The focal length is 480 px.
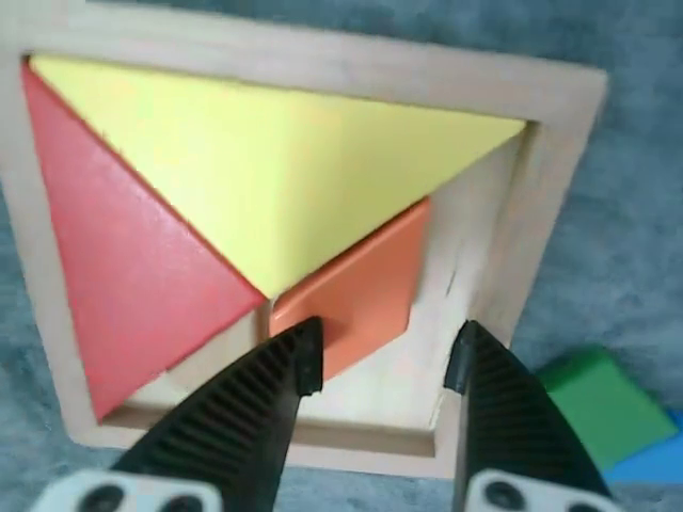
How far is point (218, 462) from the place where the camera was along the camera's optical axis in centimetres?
8.0

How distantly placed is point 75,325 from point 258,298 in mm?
51

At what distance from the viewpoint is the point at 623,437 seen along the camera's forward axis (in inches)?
5.68

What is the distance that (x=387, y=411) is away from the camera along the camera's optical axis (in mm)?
154

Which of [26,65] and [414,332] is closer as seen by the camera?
[26,65]

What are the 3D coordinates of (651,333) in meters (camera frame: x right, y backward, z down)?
(0.083, -0.133, 0.021)

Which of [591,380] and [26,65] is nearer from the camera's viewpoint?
[26,65]

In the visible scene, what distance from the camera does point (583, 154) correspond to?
109mm

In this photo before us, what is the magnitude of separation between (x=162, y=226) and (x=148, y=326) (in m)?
0.03

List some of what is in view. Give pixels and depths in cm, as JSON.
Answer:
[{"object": "large yellow triangle", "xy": [276, 159], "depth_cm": 10.5}, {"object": "red triangle", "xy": [118, 267], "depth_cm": 11.9}, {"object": "square wooden tray", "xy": [555, 159], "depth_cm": 10.7}, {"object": "orange square", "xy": [363, 288], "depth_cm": 12.1}]

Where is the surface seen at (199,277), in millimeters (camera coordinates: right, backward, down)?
(-39, -122, 5)

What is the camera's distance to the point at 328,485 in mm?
170

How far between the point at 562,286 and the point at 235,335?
89 mm

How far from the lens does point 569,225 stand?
118 mm

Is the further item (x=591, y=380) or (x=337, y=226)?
(x=591, y=380)

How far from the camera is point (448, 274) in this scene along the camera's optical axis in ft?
0.42

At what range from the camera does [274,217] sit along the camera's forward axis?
11.2 centimetres

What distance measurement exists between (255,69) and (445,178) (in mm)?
46
